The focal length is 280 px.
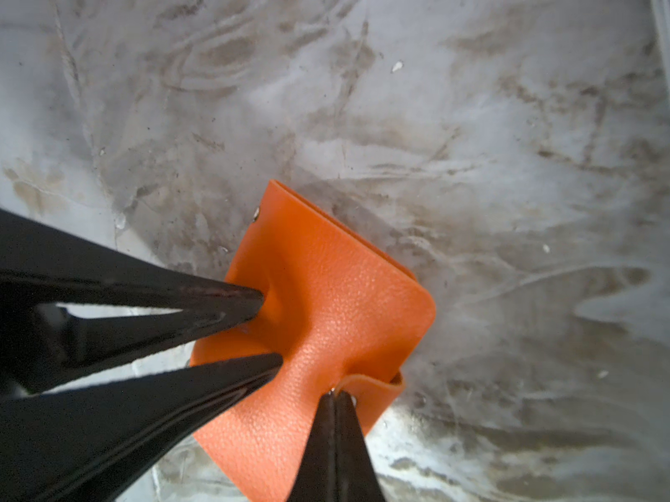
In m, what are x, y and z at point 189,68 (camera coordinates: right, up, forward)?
(-0.066, 0.078, 0.128)

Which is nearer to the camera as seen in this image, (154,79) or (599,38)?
(599,38)

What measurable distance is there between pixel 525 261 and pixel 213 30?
0.152 metres

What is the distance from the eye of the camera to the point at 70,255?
0.231 ft

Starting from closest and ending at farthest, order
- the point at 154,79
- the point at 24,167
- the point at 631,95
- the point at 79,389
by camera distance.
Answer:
the point at 79,389, the point at 631,95, the point at 154,79, the point at 24,167

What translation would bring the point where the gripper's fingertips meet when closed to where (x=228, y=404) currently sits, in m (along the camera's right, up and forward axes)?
(-0.033, 0.004, -0.004)

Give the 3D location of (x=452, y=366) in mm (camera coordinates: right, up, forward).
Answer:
(43, -39, 102)

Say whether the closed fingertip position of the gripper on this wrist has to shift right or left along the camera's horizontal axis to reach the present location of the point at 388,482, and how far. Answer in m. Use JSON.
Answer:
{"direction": "right", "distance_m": 0.022}

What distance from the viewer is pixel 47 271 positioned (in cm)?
6.5

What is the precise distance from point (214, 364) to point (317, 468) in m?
0.036

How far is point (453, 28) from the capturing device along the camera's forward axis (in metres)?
0.093

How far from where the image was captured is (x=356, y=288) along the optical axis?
0.096 metres

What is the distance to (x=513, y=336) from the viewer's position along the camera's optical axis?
9.5 cm

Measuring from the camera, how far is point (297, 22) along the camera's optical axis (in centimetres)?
11.0

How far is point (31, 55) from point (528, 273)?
0.272 meters

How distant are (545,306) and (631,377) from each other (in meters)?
0.030

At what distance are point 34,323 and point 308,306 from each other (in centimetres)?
7.4

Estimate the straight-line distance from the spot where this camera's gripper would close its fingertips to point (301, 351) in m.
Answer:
0.022

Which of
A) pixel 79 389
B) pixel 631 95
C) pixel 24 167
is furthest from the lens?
pixel 24 167

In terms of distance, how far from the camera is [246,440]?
11.3cm

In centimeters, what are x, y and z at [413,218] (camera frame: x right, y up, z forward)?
(2.8, 1.1, 10.2)

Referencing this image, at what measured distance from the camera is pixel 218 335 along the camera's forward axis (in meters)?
0.117

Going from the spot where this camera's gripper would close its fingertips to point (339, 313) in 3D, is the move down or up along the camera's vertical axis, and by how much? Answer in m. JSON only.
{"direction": "up", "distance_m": 0.029}

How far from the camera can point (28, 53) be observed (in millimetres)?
163

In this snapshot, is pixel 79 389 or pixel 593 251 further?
pixel 593 251

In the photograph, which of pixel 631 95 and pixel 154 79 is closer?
pixel 631 95

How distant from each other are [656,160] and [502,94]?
4.6 cm
